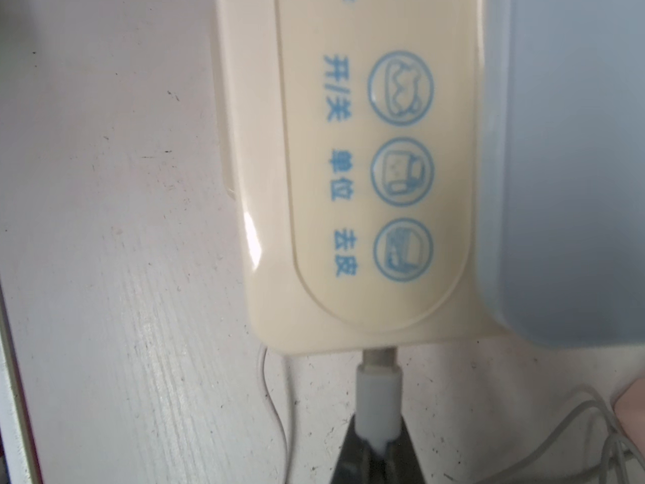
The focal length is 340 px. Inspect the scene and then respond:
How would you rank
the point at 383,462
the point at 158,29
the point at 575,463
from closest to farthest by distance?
the point at 383,462 < the point at 575,463 < the point at 158,29

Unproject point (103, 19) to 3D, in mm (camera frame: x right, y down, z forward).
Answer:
(-153, -148, 266)

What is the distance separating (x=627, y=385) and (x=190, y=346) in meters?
0.311

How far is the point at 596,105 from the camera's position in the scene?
5.4 cm

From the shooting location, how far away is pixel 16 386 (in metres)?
0.217

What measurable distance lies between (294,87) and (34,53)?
285mm

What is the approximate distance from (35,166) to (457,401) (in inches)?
12.06

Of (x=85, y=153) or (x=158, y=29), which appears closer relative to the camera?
(x=85, y=153)

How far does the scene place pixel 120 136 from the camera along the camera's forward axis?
248 millimetres

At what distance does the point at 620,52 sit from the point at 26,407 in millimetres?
292

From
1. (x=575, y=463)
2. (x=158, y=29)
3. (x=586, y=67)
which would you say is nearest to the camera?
(x=586, y=67)

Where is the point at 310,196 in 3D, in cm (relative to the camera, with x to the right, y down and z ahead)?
(-0.2, -0.8, 6.3)

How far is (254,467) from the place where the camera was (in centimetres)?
21.0

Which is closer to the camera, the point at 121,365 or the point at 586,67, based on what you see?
the point at 586,67

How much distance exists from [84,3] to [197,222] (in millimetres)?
172

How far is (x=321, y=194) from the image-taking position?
63mm

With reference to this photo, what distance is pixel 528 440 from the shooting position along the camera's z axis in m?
0.215

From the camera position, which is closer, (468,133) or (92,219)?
(468,133)

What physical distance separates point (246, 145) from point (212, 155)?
197mm

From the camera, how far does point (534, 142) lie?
57mm

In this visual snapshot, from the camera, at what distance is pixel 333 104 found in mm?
60

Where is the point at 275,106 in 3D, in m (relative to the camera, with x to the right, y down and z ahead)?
(-0.008, -0.023, 0.063)

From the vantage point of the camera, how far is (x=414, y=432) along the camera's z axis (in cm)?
21.5
